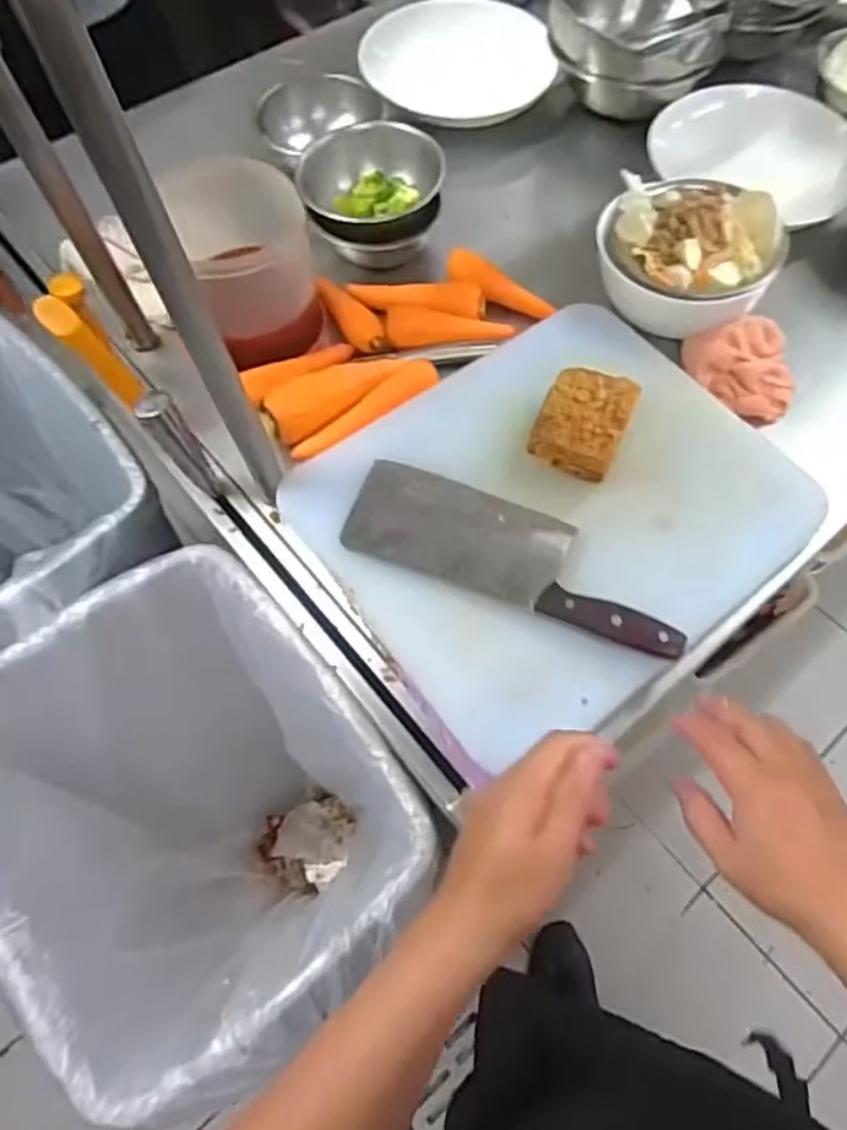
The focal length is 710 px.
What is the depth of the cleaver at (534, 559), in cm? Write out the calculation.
Edges: (346, 517), (687, 637)
Actual size ≈ 30.1 cm
Size in the image = √((687 − 346)² + (637 − 517)²) = 361 px
Depth = focal length × actual size ÷ size in the image = 710 × 30.1 ÷ 361 = 59.2 cm
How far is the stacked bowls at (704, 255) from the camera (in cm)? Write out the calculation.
Edges: (596, 248), (788, 248)
Actual size ≈ 20.0 cm
Size in the image = 788 − 596 = 192 px
Depth = focal length × actual size ÷ size in the image = 710 × 20.0 ÷ 192 = 74.0 cm
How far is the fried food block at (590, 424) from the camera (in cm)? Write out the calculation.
Edges: (603, 372), (560, 470)
Actual size ≈ 9.7 cm
Size in the image = √((603 − 560)² + (470 − 372)²) = 107 px
Depth = focal length × actual size ÷ size in the image = 710 × 9.7 ÷ 107 = 64.4 cm
